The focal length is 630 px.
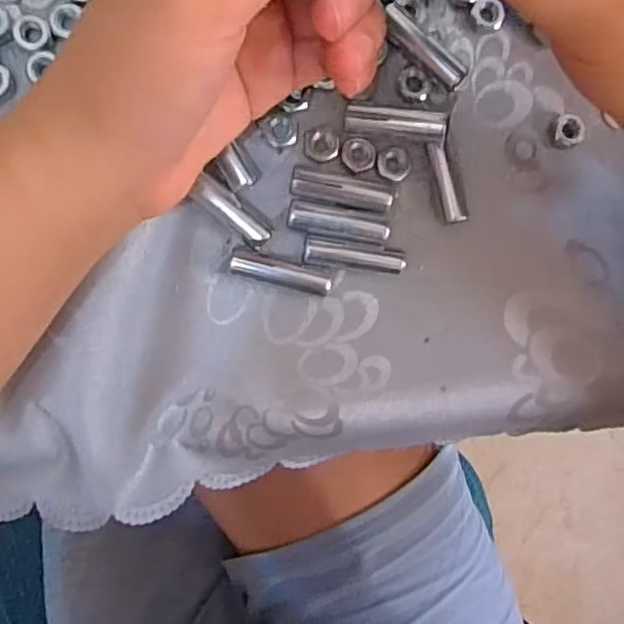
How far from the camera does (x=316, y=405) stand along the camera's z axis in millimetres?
249

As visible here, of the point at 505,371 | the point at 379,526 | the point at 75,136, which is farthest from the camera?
the point at 379,526

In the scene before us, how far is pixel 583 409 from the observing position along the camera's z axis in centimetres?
27.1

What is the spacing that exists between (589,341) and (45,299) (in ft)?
0.686

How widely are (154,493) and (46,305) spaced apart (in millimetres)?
93

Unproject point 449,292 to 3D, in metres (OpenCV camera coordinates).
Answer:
(0.056, -0.008, 0.256)

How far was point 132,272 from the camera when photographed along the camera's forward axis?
0.235m

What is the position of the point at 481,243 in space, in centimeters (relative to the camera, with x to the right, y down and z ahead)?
(6.9, -2.8, 25.8)

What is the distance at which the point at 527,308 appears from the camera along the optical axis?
25.9cm

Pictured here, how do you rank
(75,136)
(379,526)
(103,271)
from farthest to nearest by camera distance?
1. (379,526)
2. (103,271)
3. (75,136)

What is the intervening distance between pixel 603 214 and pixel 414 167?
0.275ft

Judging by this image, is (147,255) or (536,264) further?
(536,264)

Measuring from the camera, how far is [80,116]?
0.154m

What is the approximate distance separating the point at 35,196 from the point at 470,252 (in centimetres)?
16.5

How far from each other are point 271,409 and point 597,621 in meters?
1.103

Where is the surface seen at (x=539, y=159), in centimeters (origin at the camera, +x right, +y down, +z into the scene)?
(9.4, -6.3, 26.0)

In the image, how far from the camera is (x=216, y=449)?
0.253 meters

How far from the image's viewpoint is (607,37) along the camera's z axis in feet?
0.518

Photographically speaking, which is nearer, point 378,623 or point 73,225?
point 73,225

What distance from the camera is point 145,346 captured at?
23.6cm

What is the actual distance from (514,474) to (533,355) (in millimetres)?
883

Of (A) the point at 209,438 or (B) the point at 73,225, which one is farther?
(A) the point at 209,438

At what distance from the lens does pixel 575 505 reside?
1.054m
